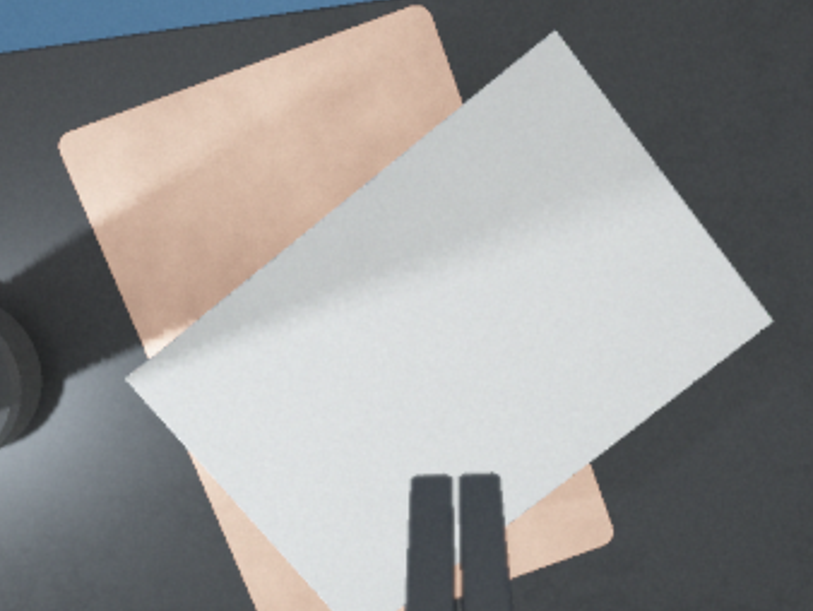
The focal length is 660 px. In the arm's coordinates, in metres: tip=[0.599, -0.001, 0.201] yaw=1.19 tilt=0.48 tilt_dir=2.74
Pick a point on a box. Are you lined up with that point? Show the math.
Box: pixel (453, 330)
Going straight down, the gripper lands at: (448, 335)
Gap right in the picture ≈ 0.001 m
Gap up in the picture ≈ 0.002 m
Picture right, in the arm's axes = (cos(yaw), sin(yaw)) = (cos(1.19), sin(1.19)) = (0.372, 0.928)
Picture up, in the arm's axes = (-sin(yaw), cos(yaw)) = (-0.928, 0.372)
Move = gap right * picture right + gap up * picture up = 0.001 * (0.372, 0.928) + 0.002 * (-0.928, 0.372) = (-0.001, 0.002) m
Target = tip + move = (0.599, -0.001) + (-0.001, 0.002) = (0.598, 0.001) m
Length of the move = sqrt((-0.001)^2 + 0.002^2) = 0.002 m
Lined up (within 0.02 m)? 0.002 < 0.02, so yes
